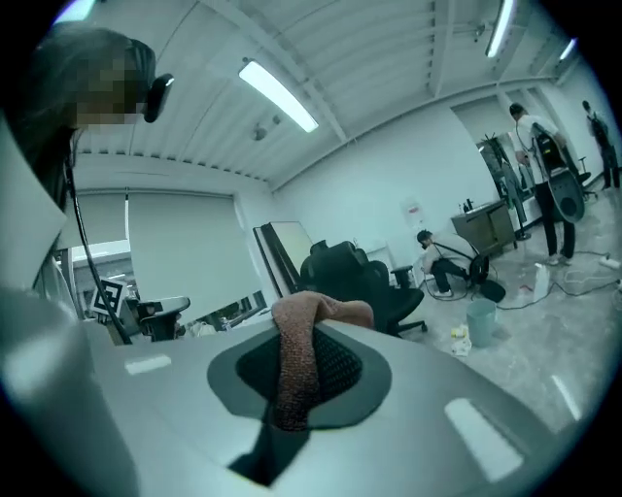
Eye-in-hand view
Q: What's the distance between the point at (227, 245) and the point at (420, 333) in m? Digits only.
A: 2.8
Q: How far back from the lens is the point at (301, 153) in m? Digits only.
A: 2.8
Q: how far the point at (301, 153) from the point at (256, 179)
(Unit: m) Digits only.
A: 1.2
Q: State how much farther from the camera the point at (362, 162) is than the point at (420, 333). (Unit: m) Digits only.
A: 1.4
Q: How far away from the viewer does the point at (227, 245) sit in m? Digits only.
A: 2.3
